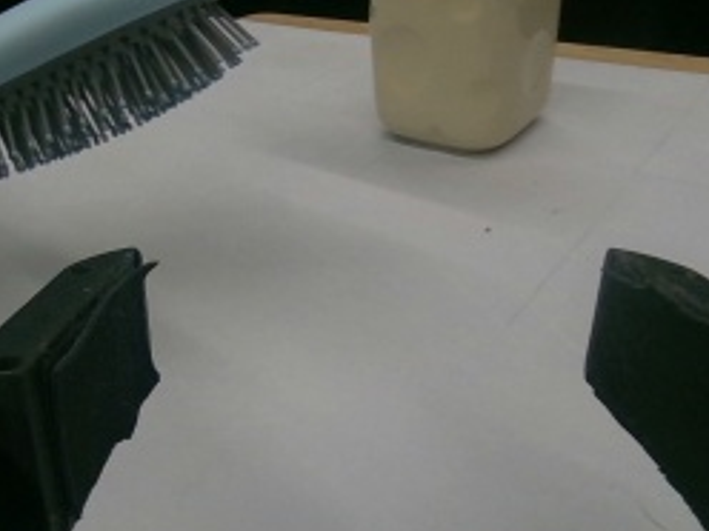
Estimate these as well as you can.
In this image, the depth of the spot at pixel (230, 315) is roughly 0.237 m.
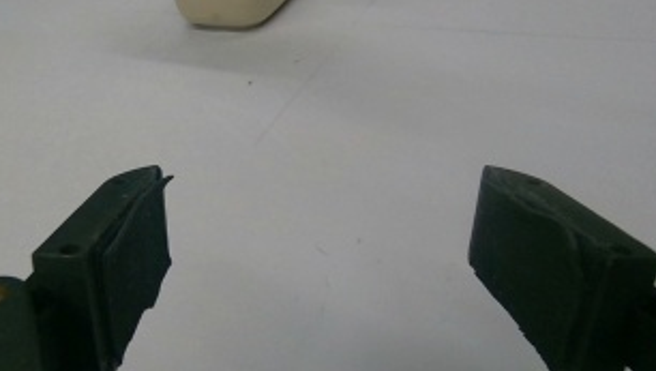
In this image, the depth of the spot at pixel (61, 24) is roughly 0.410 m.
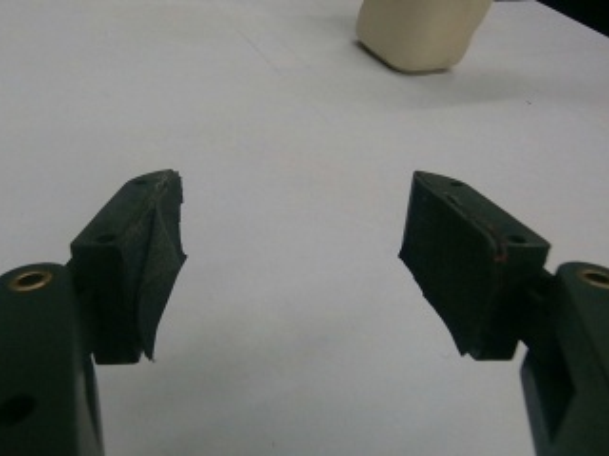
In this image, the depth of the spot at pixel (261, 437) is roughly 0.129 m.
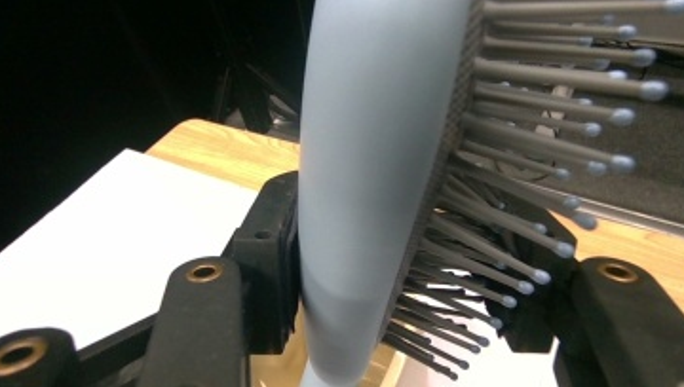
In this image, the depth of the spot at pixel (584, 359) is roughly 0.066 m.
